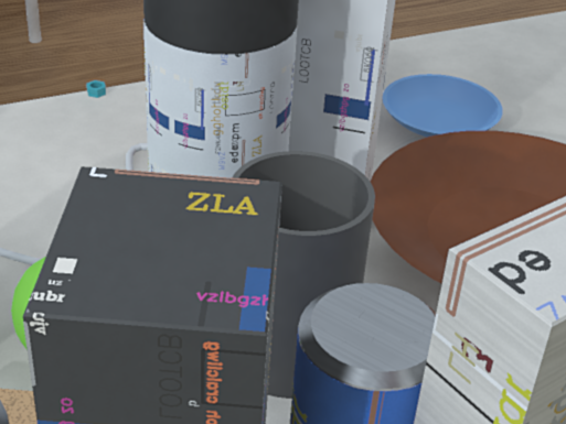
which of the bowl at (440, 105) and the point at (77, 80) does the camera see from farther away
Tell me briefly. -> the point at (77, 80)
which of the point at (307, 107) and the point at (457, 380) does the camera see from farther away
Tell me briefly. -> the point at (307, 107)
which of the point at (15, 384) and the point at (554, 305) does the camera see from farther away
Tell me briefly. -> the point at (15, 384)
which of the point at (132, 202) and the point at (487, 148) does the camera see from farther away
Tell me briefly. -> the point at (487, 148)
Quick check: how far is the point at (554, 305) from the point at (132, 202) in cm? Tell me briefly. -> About 12.7 centimeters, straight-line.
